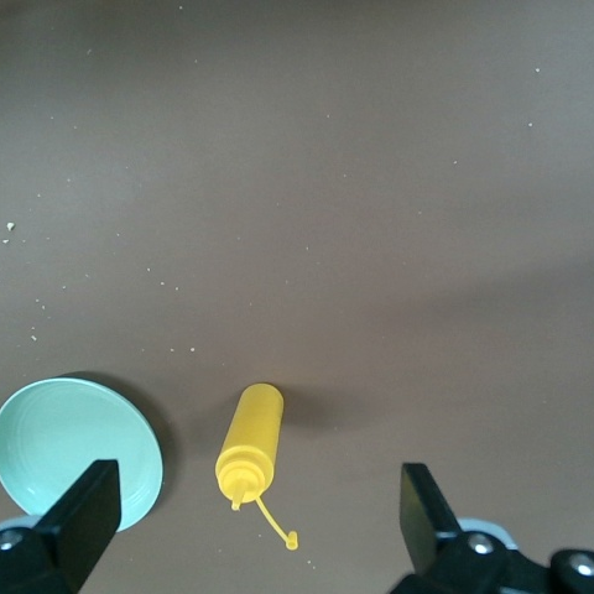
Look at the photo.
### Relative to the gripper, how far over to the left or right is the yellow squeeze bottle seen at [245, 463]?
Just about 2.8 cm left.

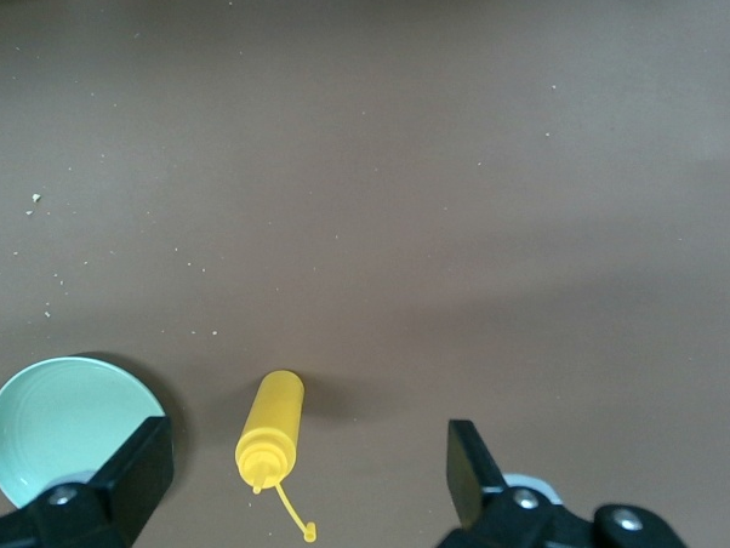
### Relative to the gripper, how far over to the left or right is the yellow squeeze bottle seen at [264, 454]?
Just about 4.9 cm left.

